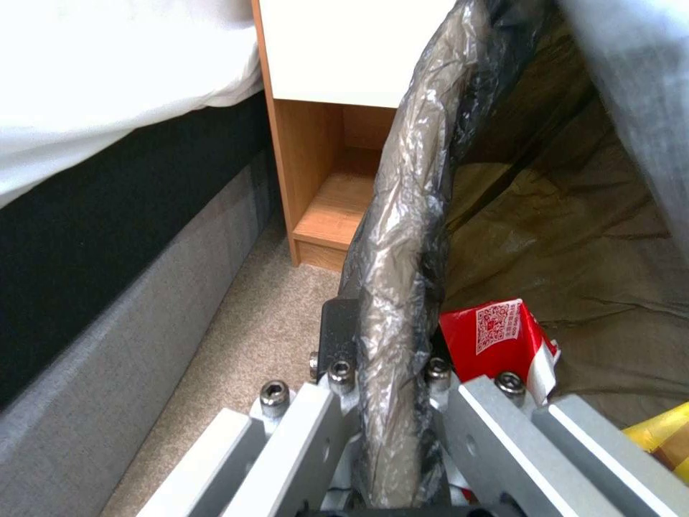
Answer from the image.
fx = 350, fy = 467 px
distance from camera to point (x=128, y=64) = 0.356m
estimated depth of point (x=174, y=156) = 0.435m
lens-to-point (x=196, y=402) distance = 0.511m
